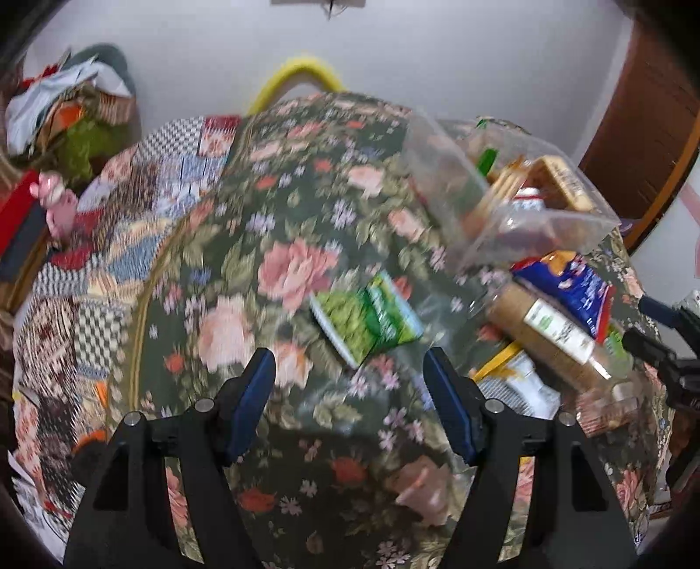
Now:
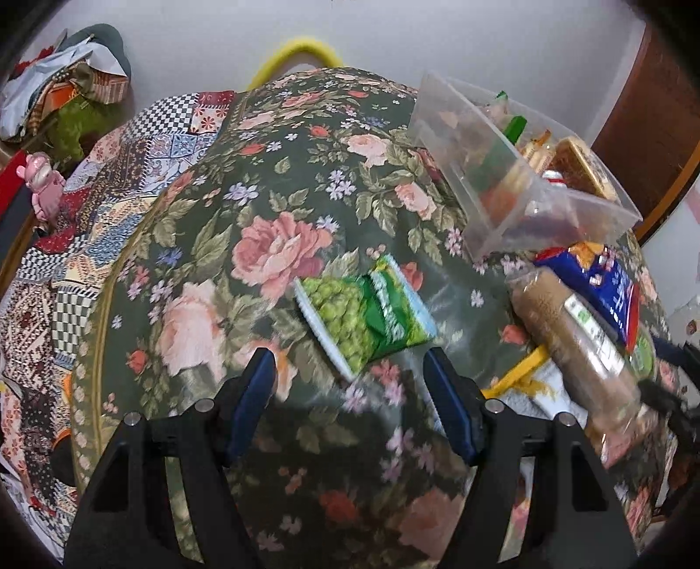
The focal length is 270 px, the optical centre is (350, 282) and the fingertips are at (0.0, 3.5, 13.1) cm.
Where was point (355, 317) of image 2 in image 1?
[357, 321]
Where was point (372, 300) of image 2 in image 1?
[370, 307]
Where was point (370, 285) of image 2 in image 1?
[368, 296]
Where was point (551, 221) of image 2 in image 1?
[527, 235]
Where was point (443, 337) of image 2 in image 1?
[428, 336]
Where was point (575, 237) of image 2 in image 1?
[552, 246]
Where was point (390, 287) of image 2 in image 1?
[384, 297]
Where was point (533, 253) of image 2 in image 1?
[510, 264]
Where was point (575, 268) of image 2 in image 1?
[546, 275]
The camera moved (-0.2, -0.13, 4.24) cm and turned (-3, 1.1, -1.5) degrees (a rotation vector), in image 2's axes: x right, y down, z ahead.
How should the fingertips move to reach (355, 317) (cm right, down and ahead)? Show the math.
Same point in image 1: (357, 321)
Lens distortion: small
With the camera's turn undone = (357, 321) rotated by (3, -1.1, 1.5) degrees = (351, 307)
Parallax in y = 307 - 317 = -10 px
Pixels from centre = 307 - 282 = 25 px
Depth = (focal length * move down - pixels from centre * move ahead) / parallax = (270 * (-0.13) - 25 * 4.24) / (-10) = (-35.1 - 106) / (-10) = -141.1 / (-10) = 14.1 cm
Right of the camera = (x - centre x) * depth / focal length = (355 - 350) * 14.1 / 270 = 0.3 cm
Down from the camera = (y - centre y) * depth / focal length = (317 - 282) * 14.1 / 270 = 1.8 cm
From the fingertips = (right, down, depth) - fingertips = (0.3, 1.8, 14.1) - (0.0, 3.5, 13.1) = (0.3, -1.7, 1.0) cm
Between the fingers? maybe
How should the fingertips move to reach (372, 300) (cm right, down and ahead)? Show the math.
Same point in image 1: (370, 307)
Lens distortion: small
With the camera's turn undone = (370, 307) rotated by (3, -1.1, 1.5) degrees = (364, 293)
Parallax in x = 364 - 372 = -8 px, too small to triangulate
Depth ~ 13.9 cm
Right of the camera = (x - centre x) * depth / focal length = (372 - 350) * 13.9 / 270 = 1.1 cm
Down from the camera = (y - centre y) * depth / focal length = (300 - 282) * 13.9 / 270 = 0.9 cm
From the fingertips = (right, down, depth) - fingertips = (1.1, 0.9, 13.9) - (0.0, 3.5, 13.1) = (1.1, -2.6, 0.8) cm
Between the fingers? no
